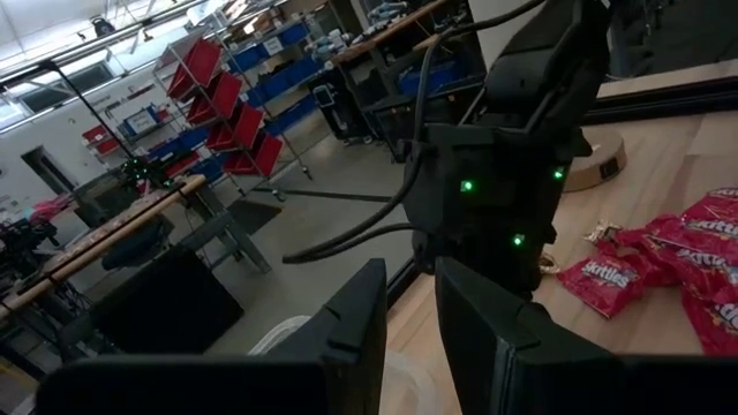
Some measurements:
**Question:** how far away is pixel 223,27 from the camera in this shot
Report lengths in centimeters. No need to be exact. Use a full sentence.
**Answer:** The photo places pixel 223,27 at a depth of 500 cm.

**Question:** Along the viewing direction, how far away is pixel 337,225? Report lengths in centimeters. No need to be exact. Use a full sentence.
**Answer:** The photo places pixel 337,225 at a depth of 291 cm.

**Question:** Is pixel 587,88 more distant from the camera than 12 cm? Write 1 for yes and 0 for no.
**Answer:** 1

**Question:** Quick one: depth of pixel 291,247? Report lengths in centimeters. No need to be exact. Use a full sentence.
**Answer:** From the lens, pixel 291,247 is about 295 cm away.

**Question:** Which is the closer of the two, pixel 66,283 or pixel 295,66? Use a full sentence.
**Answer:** Checking pixel 66,283 against pixel 295,66, the one with less depth is pixel 66,283.

